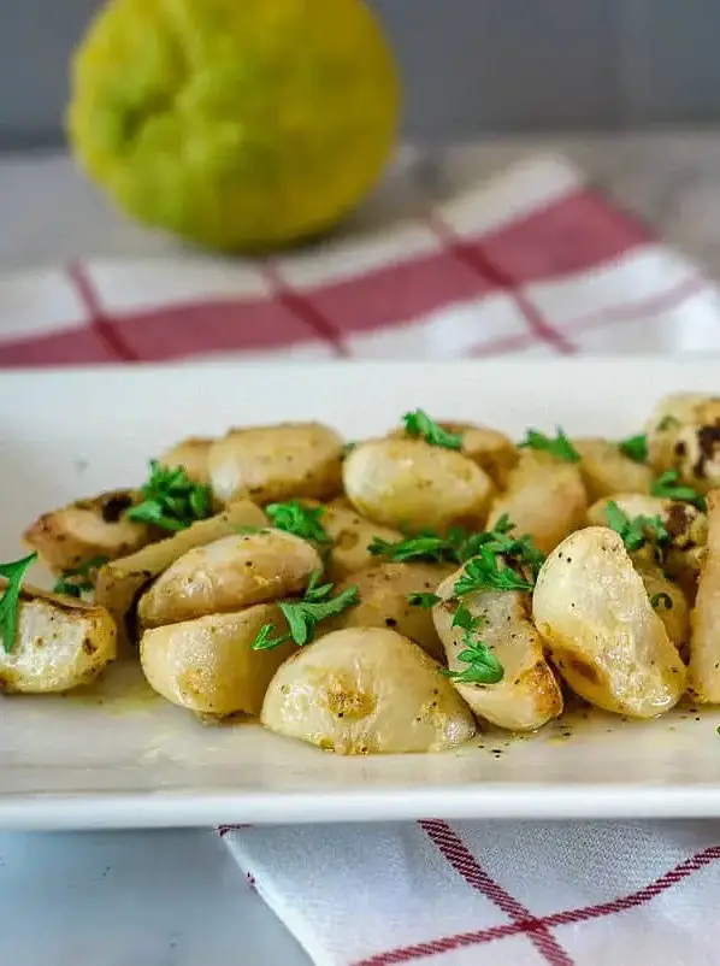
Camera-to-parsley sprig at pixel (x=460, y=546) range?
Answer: ~380 millimetres
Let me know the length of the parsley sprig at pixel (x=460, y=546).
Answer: ~30 millimetres
